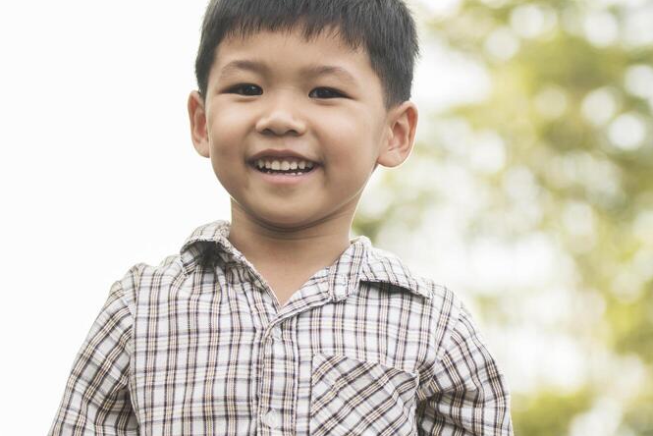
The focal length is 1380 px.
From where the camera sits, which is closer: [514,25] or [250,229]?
[250,229]

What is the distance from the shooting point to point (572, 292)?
19870 millimetres

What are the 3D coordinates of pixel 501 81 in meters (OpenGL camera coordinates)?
(2.51, 1.97, -19.67)

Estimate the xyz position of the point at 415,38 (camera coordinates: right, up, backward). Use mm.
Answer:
(125, 250, -1915)

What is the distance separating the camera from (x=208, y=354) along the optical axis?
1.71 m

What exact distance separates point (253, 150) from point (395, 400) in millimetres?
360

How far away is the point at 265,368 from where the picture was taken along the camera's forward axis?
1.69 metres

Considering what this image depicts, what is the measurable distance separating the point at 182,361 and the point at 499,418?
1.37 ft

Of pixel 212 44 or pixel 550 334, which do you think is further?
pixel 550 334

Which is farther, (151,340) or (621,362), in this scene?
(621,362)

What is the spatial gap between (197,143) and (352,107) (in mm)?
245

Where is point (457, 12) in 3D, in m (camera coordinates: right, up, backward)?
(1.84, 2.90, -19.37)

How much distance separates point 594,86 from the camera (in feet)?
63.6

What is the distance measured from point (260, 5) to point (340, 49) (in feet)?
0.38

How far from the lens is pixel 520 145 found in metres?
19.6

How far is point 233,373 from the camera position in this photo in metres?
1.69

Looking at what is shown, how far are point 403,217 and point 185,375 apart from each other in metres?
17.7

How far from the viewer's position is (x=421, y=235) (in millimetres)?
19519

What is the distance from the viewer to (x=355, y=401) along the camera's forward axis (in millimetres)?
1688

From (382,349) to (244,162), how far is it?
0.29 meters

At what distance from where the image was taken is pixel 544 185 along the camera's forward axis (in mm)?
19701
